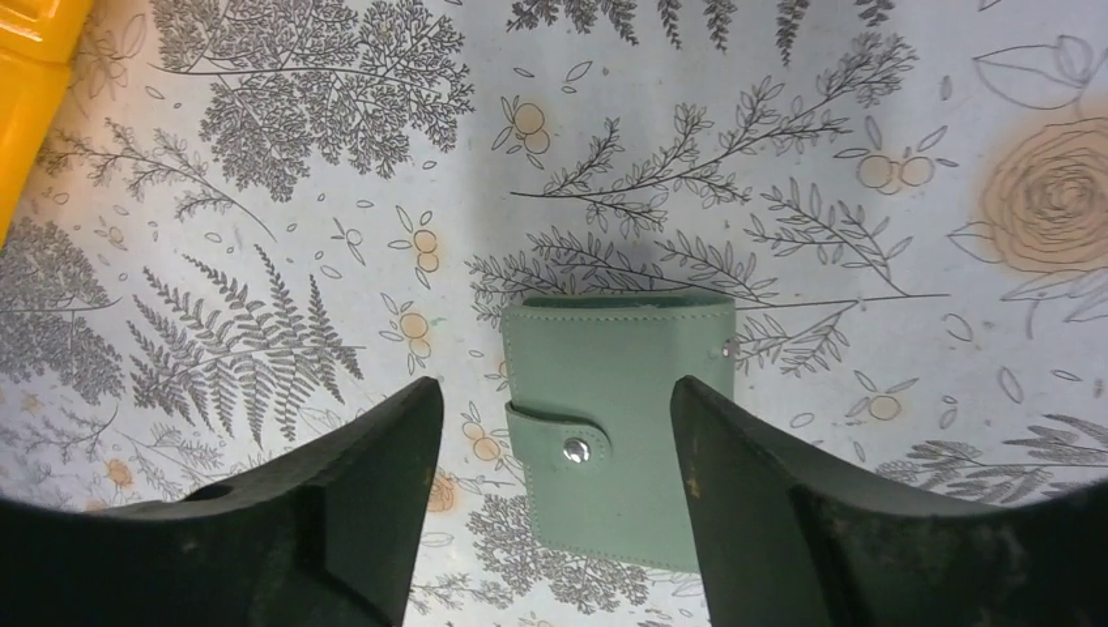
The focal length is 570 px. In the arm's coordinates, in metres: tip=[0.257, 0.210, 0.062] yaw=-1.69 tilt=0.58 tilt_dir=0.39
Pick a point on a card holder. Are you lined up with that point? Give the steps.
Card holder: pixel (601, 352)
Going straight down, the gripper lands at: (594, 333)
Error right in the image ≈ 0.002 m
Error up in the image ≈ -0.007 m
Image right, in the arm's axes = (cos(yaw), sin(yaw)) = (cos(-1.69), sin(-1.69)) = (-0.119, -0.993)
Image up, in the arm's axes = (-sin(yaw), cos(yaw)) = (0.993, -0.119)
Move = error right × image right + error up × image up = 0.002 × (-0.119, -0.993) + (-0.007) × (0.993, -0.119) = (-0.007, -0.001) m
Target = tip + move = (0.257, 0.210) + (-0.007, -0.001) = (0.250, 0.209) m
Length of the move = √((-0.007)² + (-0.001)²) = 0.007 m
Lined up (within 0.02 m)? 0.007 < 0.02, so yes
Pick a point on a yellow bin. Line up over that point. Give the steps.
Yellow bin: pixel (35, 65)
Going straight down, the gripper lands at: (594, 333)
Error right in the image ≈ -0.193 m
Error up in the image ≈ 0.084 m
Image right, in the arm's axes = (cos(yaw), sin(yaw)) = (cos(-1.69), sin(-1.69)) = (-0.119, -0.993)
Image up, in the arm's axes = (-sin(yaw), cos(yaw)) = (0.993, -0.119)
Move = error right × image right + error up × image up = -0.193 × (-0.119, -0.993) + 0.084 × (0.993, -0.119) = (0.106, 0.182) m
Target = tip + move = (0.257, 0.210) + (0.106, 0.182) = (0.363, 0.392) m
Length of the move = √(0.106² + 0.182²) = 0.211 m
Lined up before moving (within 0.02 m)? 0.211 ≥ 0.02, so no
